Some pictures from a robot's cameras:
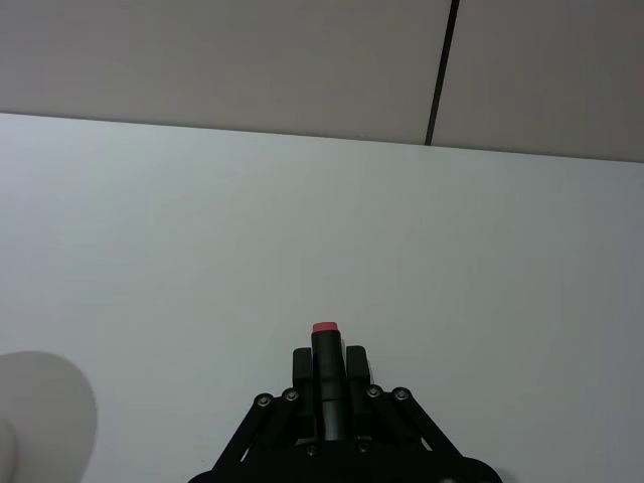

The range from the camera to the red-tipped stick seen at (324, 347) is 6.4 in.
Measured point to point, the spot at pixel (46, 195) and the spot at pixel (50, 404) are 6.3 in apart.
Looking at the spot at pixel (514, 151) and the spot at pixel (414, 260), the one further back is the spot at pixel (514, 151).
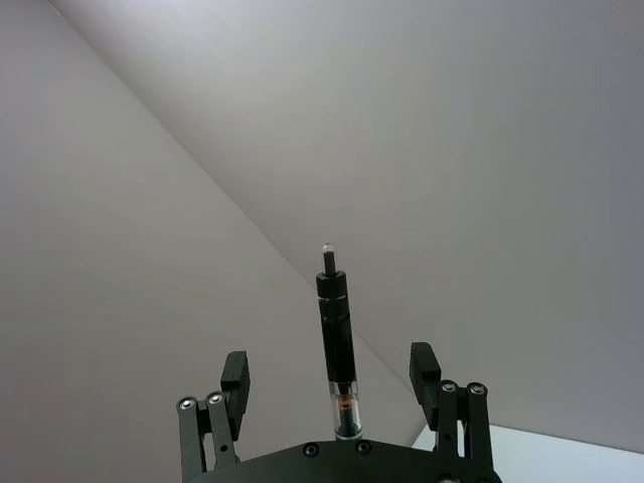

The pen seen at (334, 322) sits 5.7 in from the camera.
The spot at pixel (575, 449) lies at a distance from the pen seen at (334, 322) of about 22.7 in.
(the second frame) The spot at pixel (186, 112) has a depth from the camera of 25.9 in.
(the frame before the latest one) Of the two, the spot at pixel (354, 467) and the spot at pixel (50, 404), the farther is the spot at pixel (50, 404).
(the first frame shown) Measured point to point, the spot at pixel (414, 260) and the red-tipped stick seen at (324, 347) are 3.6 in apart.
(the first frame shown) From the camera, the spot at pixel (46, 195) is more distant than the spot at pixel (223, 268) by 1.8 in.
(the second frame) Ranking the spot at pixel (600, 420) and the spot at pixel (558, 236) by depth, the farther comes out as the spot at pixel (600, 420).
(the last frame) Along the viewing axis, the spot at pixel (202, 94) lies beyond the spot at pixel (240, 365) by 16.6 in.
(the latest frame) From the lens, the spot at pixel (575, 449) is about 21.0 in away.
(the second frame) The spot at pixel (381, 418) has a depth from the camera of 30.8 in.
